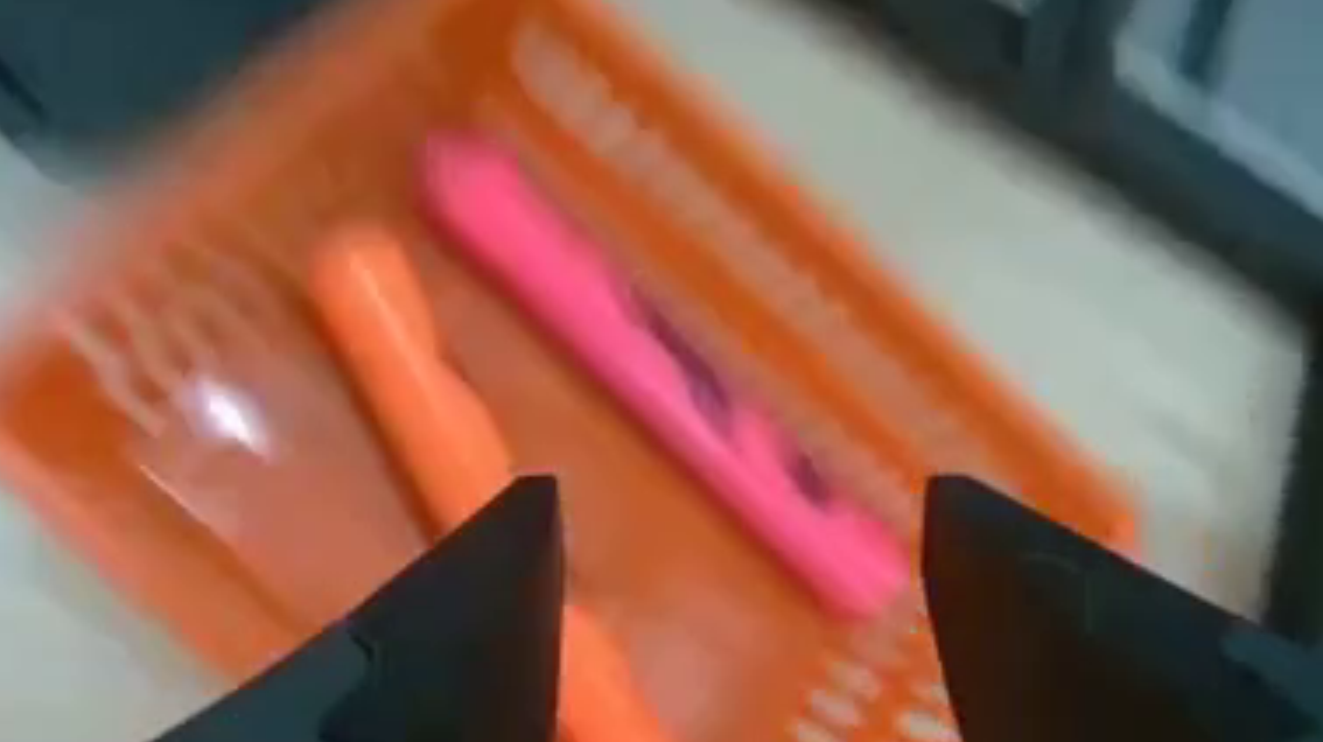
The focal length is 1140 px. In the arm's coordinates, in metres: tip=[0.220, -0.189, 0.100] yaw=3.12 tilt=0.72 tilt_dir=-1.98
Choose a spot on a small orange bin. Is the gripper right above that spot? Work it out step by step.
Small orange bin: at (211, 348)
Where the gripper would land: (498, 584)
Error right in the image ~ -0.054 m
Error up in the image ~ 0.036 m
Image right, in the arm's axes = (cos(yaw), sin(yaw)) = (cos(3.12), sin(3.12)) = (-1.000, 0.022)
Image up, in the arm's axes = (-sin(yaw), cos(yaw)) = (-0.022, -1.000)
Move = error right * image right + error up * image up = -0.054 * (-1.000, 0.022) + 0.036 * (-0.022, -1.000) = (0.053, -0.037) m
Target = tip + move = (0.220, -0.189) + (0.053, -0.037) = (0.273, -0.226) m
Distance to move = sqrt(0.053**2 + (-0.037)**2) = 0.065 m
Lined up (within 0.02 m)? 0.065 >= 0.02, so no
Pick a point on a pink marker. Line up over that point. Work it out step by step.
Pink marker: at (631, 365)
Where the gripper would land: (498, 584)
Error right in the image ~ 0.020 m
Error up in the image ~ 0.040 m
Image right, in the arm's axes = (cos(yaw), sin(yaw)) = (cos(3.12), sin(3.12)) = (-1.000, 0.022)
Image up, in the arm's axes = (-sin(yaw), cos(yaw)) = (-0.022, -1.000)
Move = error right * image right + error up * image up = 0.020 * (-1.000, 0.022) + 0.040 * (-0.022, -1.000) = (-0.021, -0.040) m
Target = tip + move = (0.220, -0.189) + (-0.021, -0.040) = (0.199, -0.229) m
Distance to move = sqrt((-0.021)**2 + (-0.040)**2) = 0.045 m
Lined up before the move (within 0.02 m)? 0.045 >= 0.02, so no
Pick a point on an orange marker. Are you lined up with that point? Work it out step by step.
Orange marker: at (442, 439)
Where the gripper would land: (498, 584)
Error right in the image ~ -0.015 m
Error up in the image ~ 0.024 m
Image right, in the arm's axes = (cos(yaw), sin(yaw)) = (cos(3.12), sin(3.12)) = (-1.000, 0.022)
Image up, in the arm's axes = (-sin(yaw), cos(yaw)) = (-0.022, -1.000)
Move = error right * image right + error up * image up = -0.015 * (-1.000, 0.022) + 0.024 * (-0.022, -1.000) = (0.014, -0.024) m
Target = tip + move = (0.220, -0.189) + (0.014, -0.024) = (0.234, -0.213) m
Distance to move = sqrt(0.014**2 + (-0.024)**2) = 0.028 m
Lined up (within 0.02 m)? 0.028 >= 0.02, so no
